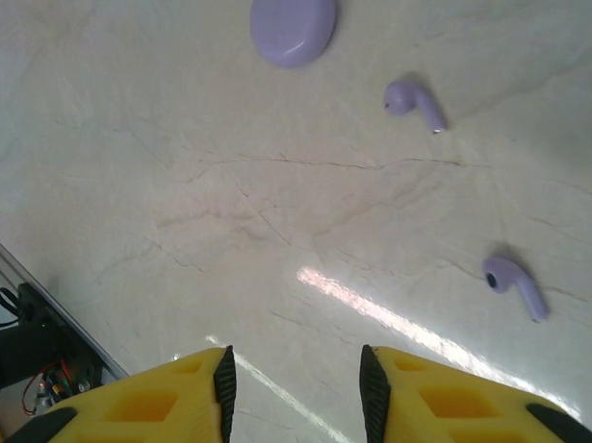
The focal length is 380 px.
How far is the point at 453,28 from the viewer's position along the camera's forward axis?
0.541 feet

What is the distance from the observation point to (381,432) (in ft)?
0.24

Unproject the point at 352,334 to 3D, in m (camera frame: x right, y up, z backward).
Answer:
(0.032, -0.064, -0.214)

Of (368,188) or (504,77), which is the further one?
(368,188)

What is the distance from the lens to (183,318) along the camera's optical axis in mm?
304

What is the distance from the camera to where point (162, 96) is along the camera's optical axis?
285 millimetres

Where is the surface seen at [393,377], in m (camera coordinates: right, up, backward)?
(0.019, -0.030, -0.072)

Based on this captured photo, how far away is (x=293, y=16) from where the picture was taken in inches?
7.70

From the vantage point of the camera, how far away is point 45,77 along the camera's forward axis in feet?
1.29

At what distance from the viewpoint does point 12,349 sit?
15.59 inches

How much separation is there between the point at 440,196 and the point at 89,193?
33.4 centimetres

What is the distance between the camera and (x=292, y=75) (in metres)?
0.22

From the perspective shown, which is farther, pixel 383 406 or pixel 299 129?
pixel 299 129

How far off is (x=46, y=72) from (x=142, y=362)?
0.32 metres

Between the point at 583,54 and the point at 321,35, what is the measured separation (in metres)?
0.11

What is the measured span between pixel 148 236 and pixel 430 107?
0.25 metres

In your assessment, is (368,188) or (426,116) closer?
(426,116)
